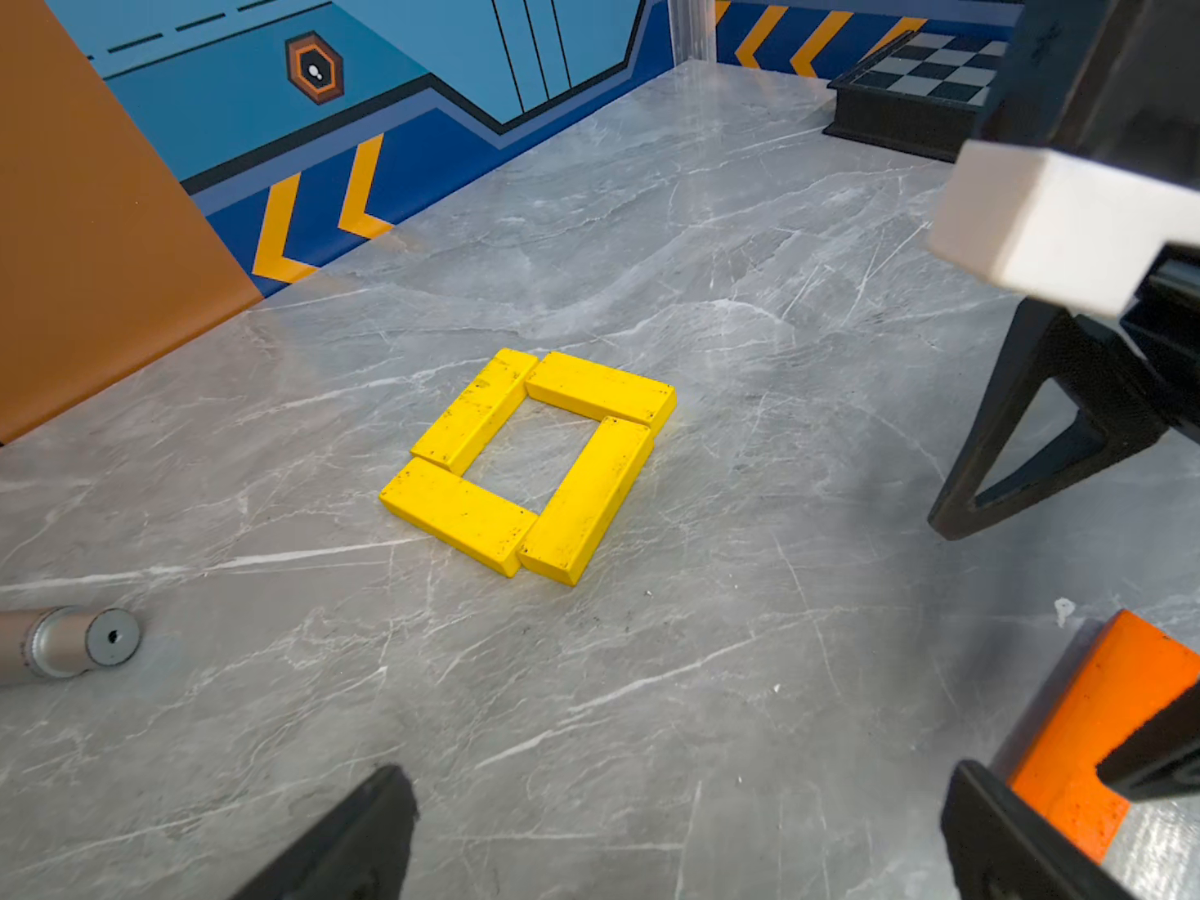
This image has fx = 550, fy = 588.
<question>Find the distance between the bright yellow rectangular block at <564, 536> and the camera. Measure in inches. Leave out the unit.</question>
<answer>10.5</answer>
